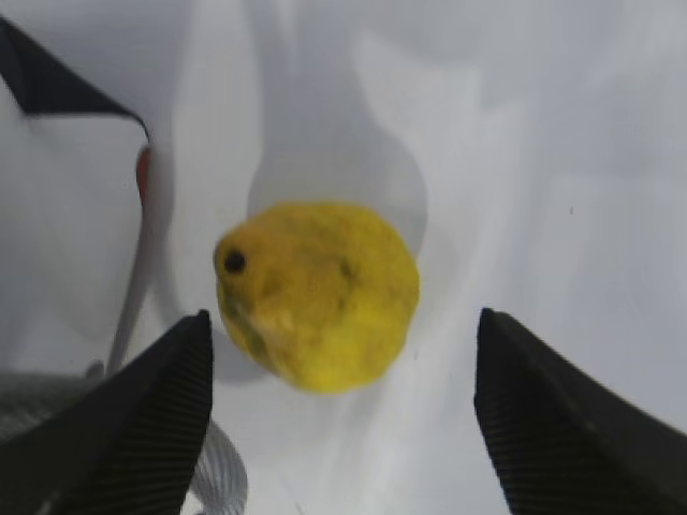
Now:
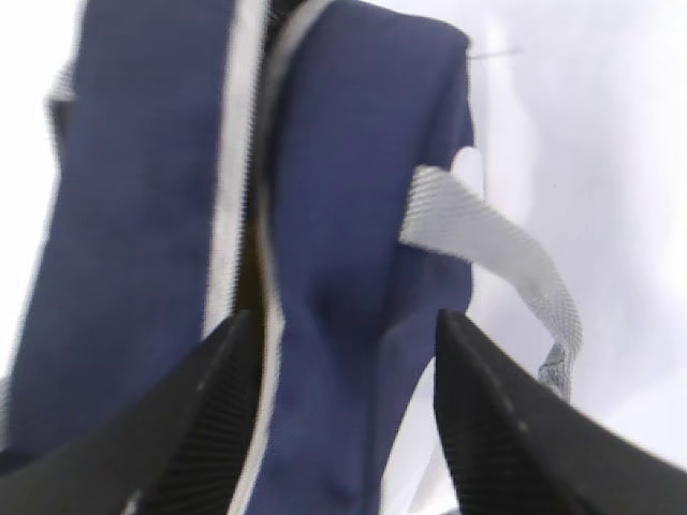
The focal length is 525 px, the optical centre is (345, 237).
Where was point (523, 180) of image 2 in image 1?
[518, 193]
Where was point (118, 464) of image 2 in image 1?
on the gripper
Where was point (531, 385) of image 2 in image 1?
on the gripper
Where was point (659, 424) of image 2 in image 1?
out of view
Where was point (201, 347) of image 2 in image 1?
on the gripper
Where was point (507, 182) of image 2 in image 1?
[493, 197]
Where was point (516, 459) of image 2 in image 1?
on the gripper
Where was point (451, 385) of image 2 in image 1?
on the gripper
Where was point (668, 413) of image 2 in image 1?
out of view
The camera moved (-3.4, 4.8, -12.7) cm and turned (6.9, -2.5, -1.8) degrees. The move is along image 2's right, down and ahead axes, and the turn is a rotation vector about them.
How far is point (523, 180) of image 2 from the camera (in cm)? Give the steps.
Match in image 1: (518, 193)
Lens distortion: small
With the camera's turn undone = (518, 193) rotated by (-6.9, 2.5, 1.8) degrees = (544, 262)
Parallax in y = 262 - 180 = 82 px
Pixels from centre = 262 - 237 = 25 px
Depth = (focal length * move down - pixels from centre * move ahead) / parallax = (525 * 4.8 - 25 * (-12.7)) / 82 = (2520 - (-317.5)) / 82 = 2837.5 / 82 = 34.6 cm
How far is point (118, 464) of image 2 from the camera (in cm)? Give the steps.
Match in image 1: it moves with the camera, so can't triangulate
Estimated depth ~ 6.6 cm
